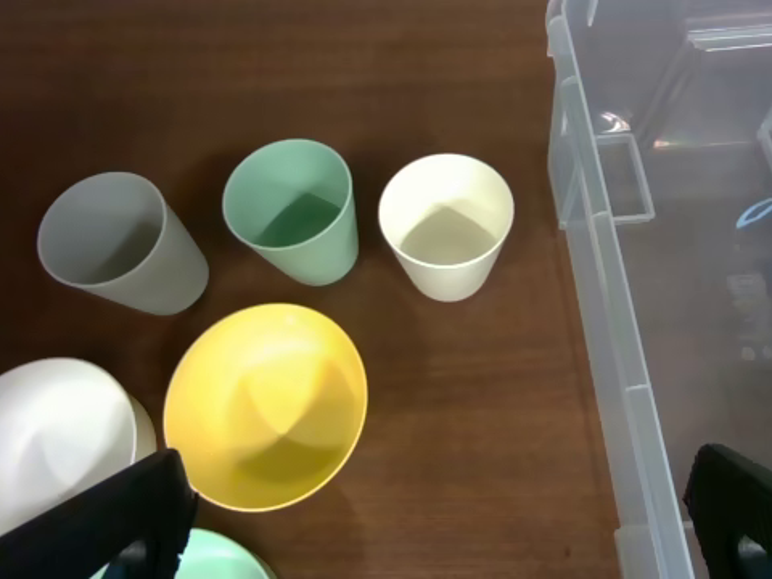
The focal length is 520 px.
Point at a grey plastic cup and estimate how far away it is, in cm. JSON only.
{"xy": [116, 248], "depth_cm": 35.0}
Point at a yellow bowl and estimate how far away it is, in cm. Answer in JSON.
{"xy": [267, 401], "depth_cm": 34.5}
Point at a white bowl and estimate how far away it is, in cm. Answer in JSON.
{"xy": [52, 428], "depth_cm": 33.9}
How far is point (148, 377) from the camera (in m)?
0.358
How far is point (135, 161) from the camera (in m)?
0.426
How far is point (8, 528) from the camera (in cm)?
31.2
